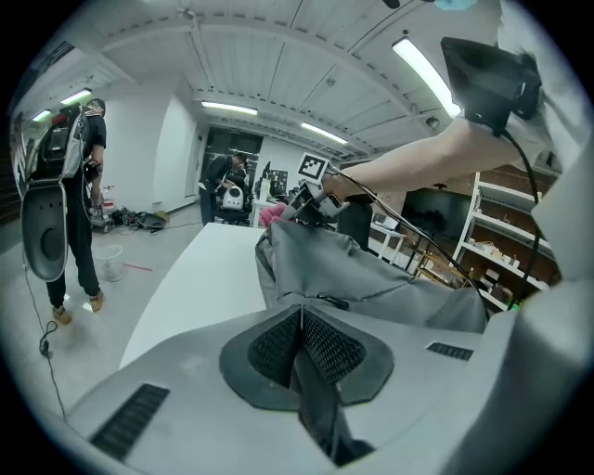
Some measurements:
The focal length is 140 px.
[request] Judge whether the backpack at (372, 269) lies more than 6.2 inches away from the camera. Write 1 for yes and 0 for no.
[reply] 1
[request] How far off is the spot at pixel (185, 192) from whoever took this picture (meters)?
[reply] 3.081 meters
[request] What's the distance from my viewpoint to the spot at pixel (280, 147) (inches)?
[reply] 165.7 inches
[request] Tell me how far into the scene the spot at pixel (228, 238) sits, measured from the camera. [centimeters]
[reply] 43.2 centimeters
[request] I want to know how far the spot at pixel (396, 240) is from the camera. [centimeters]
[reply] 279.8 centimeters
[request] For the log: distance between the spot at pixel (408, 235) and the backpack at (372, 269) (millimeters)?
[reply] 3100 millimeters
